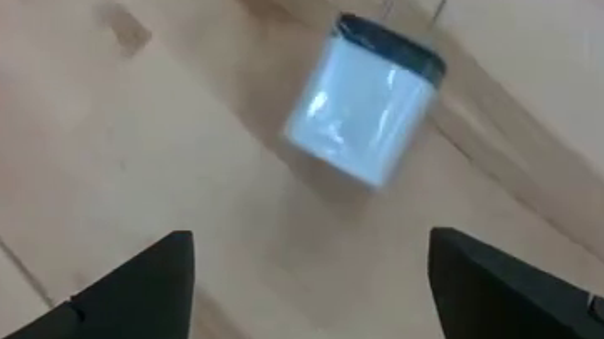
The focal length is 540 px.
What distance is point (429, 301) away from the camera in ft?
0.536

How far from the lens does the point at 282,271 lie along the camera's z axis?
171 mm

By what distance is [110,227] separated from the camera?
18.0 centimetres

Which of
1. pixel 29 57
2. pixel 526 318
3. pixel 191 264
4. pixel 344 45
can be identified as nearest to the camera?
pixel 526 318

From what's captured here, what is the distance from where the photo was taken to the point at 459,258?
0.092 meters

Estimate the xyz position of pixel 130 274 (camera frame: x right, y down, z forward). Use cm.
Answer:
(-2.7, 1.6, 8.3)

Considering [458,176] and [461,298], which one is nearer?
[461,298]

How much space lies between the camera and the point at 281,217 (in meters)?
0.172

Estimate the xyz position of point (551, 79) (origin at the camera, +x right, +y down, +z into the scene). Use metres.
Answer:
(0.072, -0.026, 0.160)

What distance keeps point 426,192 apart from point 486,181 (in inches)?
0.68

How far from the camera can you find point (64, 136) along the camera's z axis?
0.603ft

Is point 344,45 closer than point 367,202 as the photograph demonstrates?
Yes

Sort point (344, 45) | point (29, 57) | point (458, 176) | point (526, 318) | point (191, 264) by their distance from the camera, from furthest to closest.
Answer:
1. point (29, 57)
2. point (458, 176)
3. point (344, 45)
4. point (191, 264)
5. point (526, 318)

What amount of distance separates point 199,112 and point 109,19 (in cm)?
4.7

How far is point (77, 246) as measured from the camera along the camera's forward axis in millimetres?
178

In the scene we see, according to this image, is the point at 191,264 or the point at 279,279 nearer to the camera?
the point at 191,264

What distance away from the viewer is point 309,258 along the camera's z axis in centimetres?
17.0

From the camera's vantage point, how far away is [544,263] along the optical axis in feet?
0.519

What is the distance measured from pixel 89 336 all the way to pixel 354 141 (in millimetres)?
80

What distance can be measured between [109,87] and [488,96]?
0.402 ft

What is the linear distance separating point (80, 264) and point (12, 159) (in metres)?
0.044

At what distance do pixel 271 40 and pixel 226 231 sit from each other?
2.47 inches

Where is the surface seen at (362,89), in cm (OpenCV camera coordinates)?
(1.4, -1.9, 13.0)
